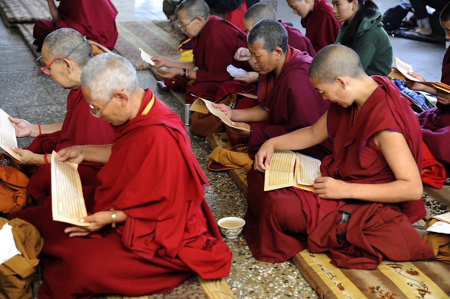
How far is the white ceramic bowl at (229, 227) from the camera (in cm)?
324.8
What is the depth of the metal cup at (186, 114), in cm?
514.1
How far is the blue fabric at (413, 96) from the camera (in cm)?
503.5
